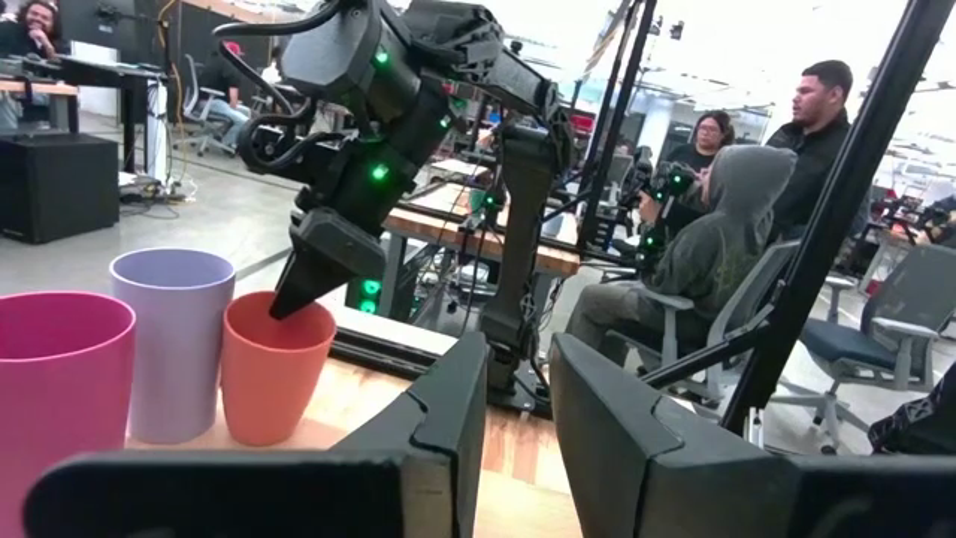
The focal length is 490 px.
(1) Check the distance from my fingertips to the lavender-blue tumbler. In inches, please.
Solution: 11.9 inches.
